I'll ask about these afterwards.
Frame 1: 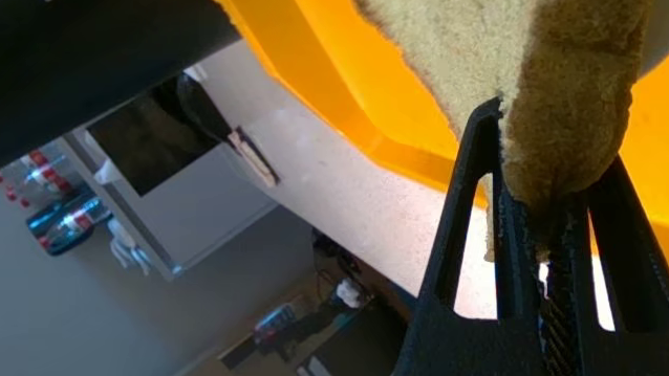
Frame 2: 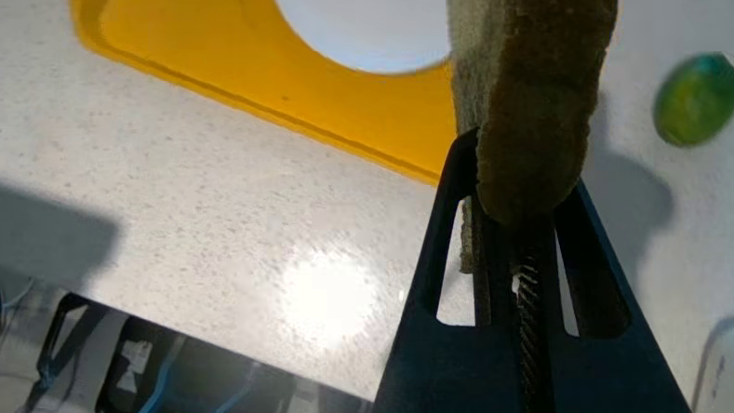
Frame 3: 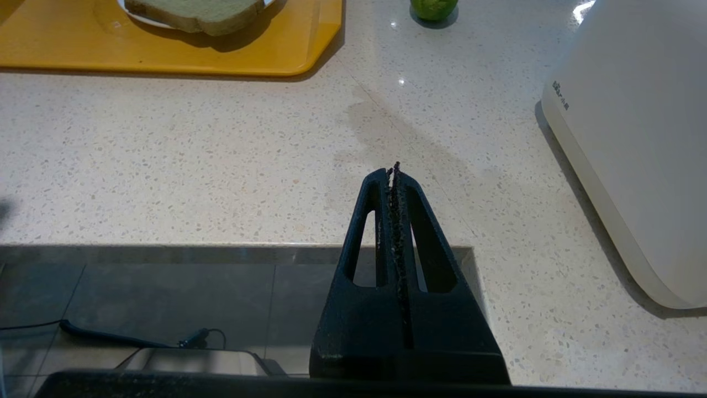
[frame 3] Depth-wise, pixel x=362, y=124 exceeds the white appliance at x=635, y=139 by 0.10 meters.
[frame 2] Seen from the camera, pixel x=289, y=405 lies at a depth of 1.24 meters.
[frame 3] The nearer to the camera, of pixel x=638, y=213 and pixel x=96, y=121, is pixel x=638, y=213.
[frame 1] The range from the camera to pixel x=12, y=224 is 1.30 meters.
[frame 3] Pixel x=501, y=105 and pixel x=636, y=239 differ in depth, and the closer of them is pixel x=636, y=239.
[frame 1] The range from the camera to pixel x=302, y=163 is 0.58 meters.
